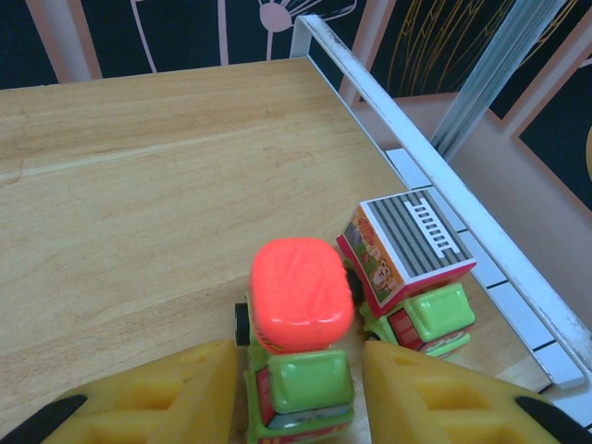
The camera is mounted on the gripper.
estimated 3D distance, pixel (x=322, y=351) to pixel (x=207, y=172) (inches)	4
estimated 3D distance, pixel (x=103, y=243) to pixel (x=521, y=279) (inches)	6
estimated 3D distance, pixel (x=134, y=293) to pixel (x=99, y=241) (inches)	1
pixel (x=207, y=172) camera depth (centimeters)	15
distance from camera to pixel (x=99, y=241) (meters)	0.13
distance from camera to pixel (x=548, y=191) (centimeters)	58
